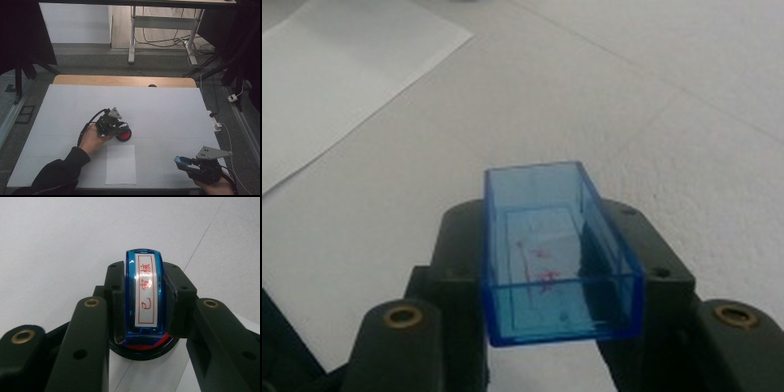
[request] How distant is pixel column 556, row 31 from the paper slip at column 305, row 74? (in millimetres)
[reply] 143 millimetres.
[request] Tell me how far into the scene the paper slip at column 305, row 74 sits, measured from the camera. (in millimetres)
[reply] 265 millimetres.
[request] What's the distance to pixel column 440, row 40 from the camera position? (in millimetres)
[reply] 271 millimetres.
[request] What's the z-distance of pixel column 528, row 353 from the camera? (in millimetres)
[reply] 173 millimetres.
